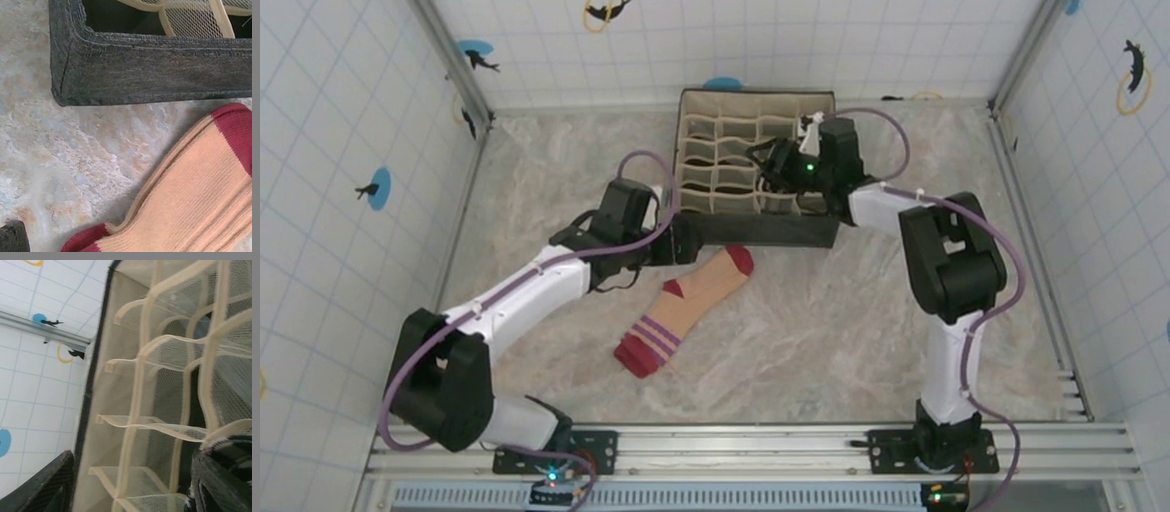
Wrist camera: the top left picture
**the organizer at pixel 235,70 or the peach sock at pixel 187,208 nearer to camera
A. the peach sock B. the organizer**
B

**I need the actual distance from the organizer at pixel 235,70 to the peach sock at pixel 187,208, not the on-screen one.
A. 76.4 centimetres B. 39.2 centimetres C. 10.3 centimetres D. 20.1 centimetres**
C

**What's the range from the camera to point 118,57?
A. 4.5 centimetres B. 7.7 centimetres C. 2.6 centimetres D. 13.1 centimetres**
D

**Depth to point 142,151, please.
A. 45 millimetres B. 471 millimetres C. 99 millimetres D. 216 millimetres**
D

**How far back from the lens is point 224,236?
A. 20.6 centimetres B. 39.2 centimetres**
A

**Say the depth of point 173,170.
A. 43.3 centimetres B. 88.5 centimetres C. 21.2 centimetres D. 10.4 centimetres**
C

